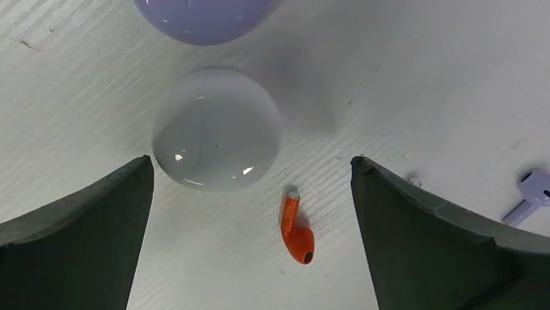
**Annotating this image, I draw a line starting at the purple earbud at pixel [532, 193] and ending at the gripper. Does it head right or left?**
left

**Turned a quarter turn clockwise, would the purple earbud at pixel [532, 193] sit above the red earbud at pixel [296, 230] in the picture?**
no

